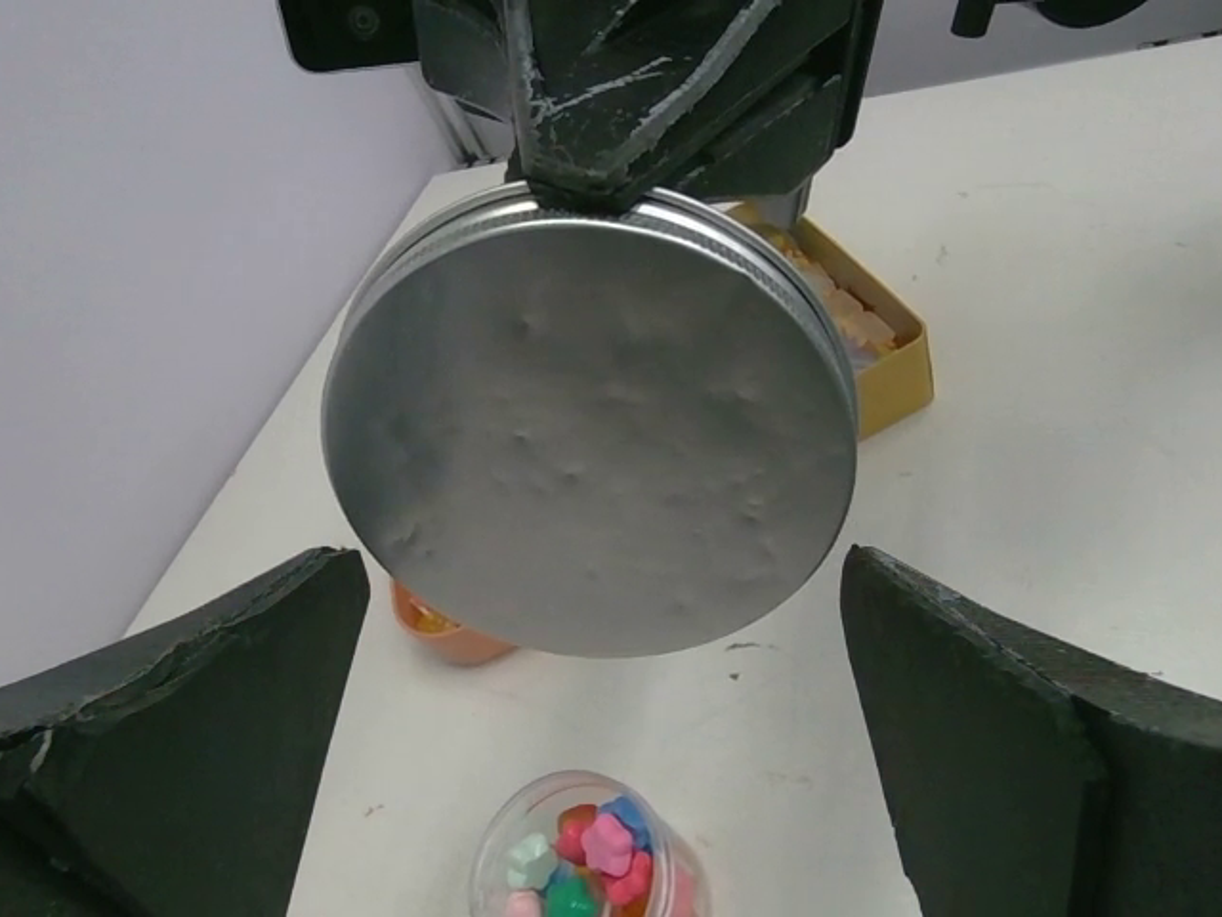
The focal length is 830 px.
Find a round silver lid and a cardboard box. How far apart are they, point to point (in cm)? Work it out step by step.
Round silver lid: at (590, 402), depth ≈ 12.1 cm
Cardboard box: at (894, 383), depth ≈ 44.5 cm
Difference across the image ≈ 16.1 cm
Depth difference = 44.5 − 12.1 = 32.4 cm
Straight-line distance = √(difference across the image² + depth difference²) = √(16.1² + 32.4²) = 36.2 cm
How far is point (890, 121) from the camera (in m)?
0.64
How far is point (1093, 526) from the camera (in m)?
0.39
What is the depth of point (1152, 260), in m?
0.47
